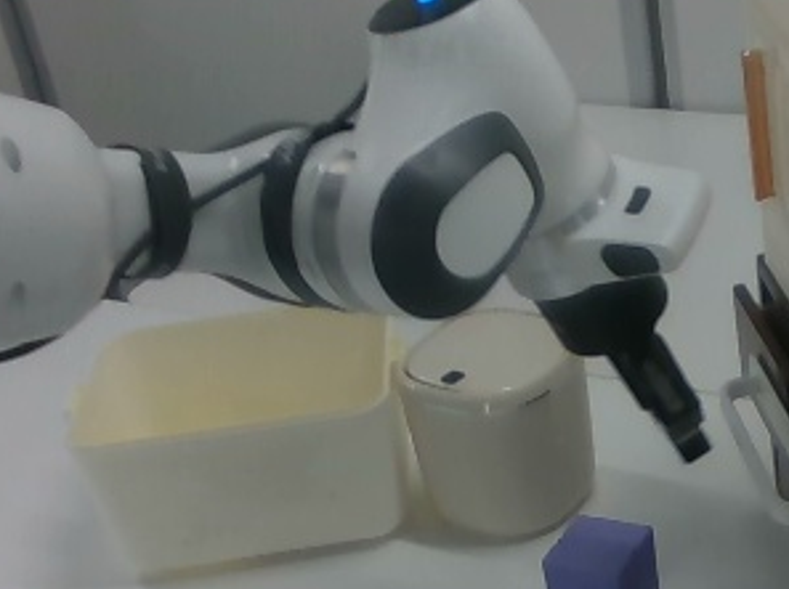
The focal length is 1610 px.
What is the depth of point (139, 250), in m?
0.805
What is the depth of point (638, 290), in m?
0.935
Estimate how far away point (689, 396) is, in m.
0.955
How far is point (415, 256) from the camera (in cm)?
79.5
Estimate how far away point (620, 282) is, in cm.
92.4
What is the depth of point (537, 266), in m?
0.899
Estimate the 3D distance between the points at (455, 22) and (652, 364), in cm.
24.7
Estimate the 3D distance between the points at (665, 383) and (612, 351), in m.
0.038
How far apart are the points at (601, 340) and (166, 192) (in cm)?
26.4
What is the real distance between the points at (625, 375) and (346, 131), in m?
0.235
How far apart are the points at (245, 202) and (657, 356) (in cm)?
25.6
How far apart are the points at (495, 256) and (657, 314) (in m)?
0.158
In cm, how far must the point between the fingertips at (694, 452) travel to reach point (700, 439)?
2.3
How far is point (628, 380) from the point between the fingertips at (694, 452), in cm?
9.6
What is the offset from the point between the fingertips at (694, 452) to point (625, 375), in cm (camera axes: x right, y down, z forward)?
-4.6, -4.6, -7.7
